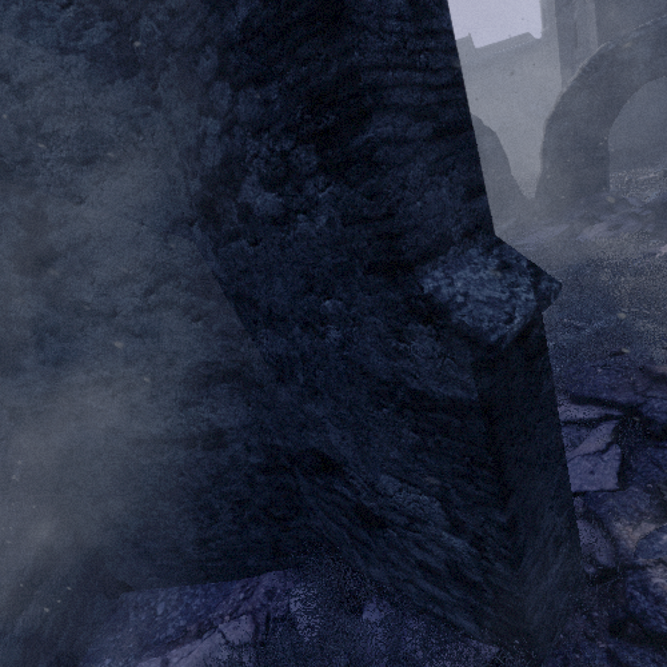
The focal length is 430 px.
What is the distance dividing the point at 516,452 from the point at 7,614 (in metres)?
3.40

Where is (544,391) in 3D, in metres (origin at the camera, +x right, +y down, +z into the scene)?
(0.97, 0.26, 1.97)

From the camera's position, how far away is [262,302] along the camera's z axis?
2.32 m

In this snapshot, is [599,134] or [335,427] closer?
[335,427]

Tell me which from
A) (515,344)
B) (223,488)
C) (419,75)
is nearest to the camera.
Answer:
(419,75)

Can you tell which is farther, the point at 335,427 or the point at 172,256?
the point at 172,256

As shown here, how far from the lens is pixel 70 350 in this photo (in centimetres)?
295

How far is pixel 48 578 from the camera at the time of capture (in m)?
3.21

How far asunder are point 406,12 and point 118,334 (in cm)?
246

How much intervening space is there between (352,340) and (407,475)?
729mm

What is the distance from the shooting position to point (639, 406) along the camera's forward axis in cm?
345

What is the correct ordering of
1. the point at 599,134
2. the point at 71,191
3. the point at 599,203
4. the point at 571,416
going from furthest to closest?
the point at 599,134
the point at 599,203
the point at 571,416
the point at 71,191

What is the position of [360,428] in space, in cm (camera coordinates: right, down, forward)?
(14, 49, 220)

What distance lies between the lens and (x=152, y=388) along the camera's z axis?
9.81ft

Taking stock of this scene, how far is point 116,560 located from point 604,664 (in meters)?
3.54

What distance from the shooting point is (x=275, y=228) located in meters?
2.00

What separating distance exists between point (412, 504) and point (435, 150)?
1.66m

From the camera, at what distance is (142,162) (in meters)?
2.42

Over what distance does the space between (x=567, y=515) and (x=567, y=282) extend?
17.5 ft

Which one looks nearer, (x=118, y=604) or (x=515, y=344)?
(x=515, y=344)

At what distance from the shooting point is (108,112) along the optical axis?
2.34 m

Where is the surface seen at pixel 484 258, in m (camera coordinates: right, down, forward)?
(0.64, -0.32, 1.78)

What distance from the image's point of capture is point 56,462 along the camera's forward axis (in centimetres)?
334
